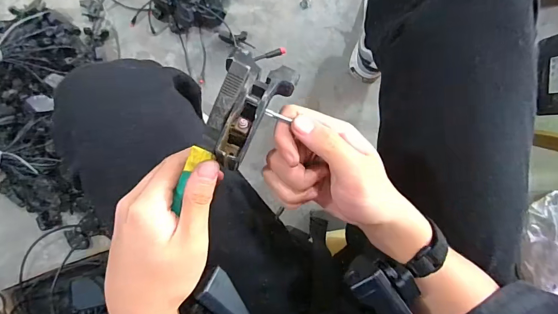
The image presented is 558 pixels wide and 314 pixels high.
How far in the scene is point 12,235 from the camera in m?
0.857

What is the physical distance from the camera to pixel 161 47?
809 millimetres

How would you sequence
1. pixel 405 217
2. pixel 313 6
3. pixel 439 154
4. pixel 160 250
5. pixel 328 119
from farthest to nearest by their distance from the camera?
pixel 313 6 → pixel 439 154 → pixel 405 217 → pixel 328 119 → pixel 160 250

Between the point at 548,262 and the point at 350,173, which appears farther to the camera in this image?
the point at 548,262

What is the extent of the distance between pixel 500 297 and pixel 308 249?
0.195 metres

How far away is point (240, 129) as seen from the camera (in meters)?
0.230

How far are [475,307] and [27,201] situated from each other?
3.023ft

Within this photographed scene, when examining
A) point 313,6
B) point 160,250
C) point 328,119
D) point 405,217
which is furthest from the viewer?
point 313,6

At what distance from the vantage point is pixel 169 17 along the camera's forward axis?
2.583 ft

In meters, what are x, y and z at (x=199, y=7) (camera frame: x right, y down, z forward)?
(-0.180, -0.338, 0.762)

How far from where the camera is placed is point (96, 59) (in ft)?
2.627

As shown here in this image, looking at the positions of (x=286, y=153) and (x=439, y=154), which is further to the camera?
(x=439, y=154)

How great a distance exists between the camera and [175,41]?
80.3 cm

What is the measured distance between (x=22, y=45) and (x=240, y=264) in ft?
2.351

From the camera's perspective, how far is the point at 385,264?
11.35 inches

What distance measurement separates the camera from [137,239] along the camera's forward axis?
0.219m

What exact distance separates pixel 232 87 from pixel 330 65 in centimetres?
64.3

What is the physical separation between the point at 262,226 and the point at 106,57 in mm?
656

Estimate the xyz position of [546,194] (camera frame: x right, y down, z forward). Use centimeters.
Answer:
(69.2, 9.7, 87.2)

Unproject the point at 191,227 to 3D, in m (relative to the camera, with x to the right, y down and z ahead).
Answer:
(-0.059, 0.047, 0.225)

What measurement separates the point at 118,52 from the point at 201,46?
0.655 feet

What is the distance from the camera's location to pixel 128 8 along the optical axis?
0.796m

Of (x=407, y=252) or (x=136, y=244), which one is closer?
(x=136, y=244)
